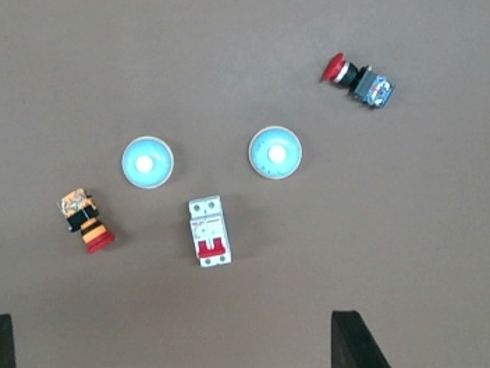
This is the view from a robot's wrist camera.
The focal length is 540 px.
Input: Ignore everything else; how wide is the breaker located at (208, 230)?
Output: Around 0.040 m across.
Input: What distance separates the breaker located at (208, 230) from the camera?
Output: Approximately 0.613 m.
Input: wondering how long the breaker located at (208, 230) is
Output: My estimate is 0.078 m.
